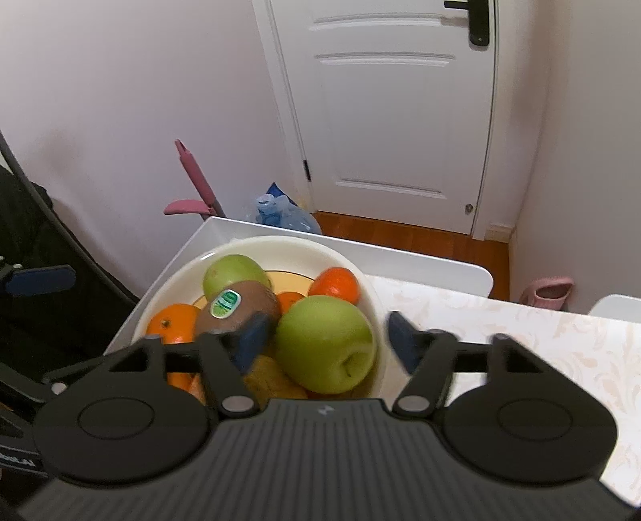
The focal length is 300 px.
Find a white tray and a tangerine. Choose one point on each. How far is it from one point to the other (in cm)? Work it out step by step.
White tray: at (421, 261), depth ≈ 22.1 cm
Tangerine: at (336, 284), depth ≈ 19.7 cm
Difference across the image ≈ 6.8 cm
Depth difference = 22.1 - 19.7 = 2.4 cm
Straight-line distance = √(difference across the image² + depth difference²) = √(6.8² + 2.4²) = 7.2 cm
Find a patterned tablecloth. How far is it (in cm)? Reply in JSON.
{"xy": [521, 332], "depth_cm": 19.2}
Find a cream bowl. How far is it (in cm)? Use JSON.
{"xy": [372, 296], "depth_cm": 20.5}
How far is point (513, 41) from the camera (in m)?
0.601
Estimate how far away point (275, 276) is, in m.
0.263
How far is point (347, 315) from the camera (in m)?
0.130
